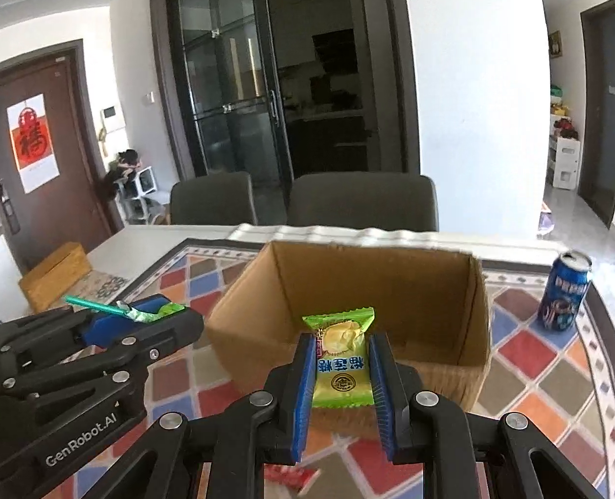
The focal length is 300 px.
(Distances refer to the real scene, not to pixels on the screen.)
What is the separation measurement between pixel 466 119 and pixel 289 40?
289.5cm

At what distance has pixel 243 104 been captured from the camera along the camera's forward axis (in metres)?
1.595

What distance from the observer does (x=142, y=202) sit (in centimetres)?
194.7

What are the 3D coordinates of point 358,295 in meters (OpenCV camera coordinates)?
(0.059, 0.053, 0.342)

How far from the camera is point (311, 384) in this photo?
0.311 ft

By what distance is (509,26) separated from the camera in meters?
0.752

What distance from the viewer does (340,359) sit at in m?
0.111

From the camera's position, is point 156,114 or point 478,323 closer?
point 478,323

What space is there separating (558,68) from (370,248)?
163.95 inches

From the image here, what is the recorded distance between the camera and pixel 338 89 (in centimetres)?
316.9

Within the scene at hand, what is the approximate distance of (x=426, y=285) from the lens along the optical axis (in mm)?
298

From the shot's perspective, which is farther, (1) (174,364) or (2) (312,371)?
(1) (174,364)

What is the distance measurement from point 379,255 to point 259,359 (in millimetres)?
158

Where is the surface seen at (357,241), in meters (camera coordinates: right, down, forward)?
(0.106, -0.018, 0.635)

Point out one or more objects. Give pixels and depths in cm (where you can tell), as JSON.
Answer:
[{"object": "blue Pepsi can", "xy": [563, 291], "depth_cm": 27.6}, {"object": "yellow box", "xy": [57, 272]}]

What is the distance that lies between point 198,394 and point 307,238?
42.2 centimetres

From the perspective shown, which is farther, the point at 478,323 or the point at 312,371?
the point at 478,323

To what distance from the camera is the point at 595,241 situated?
1.525 m
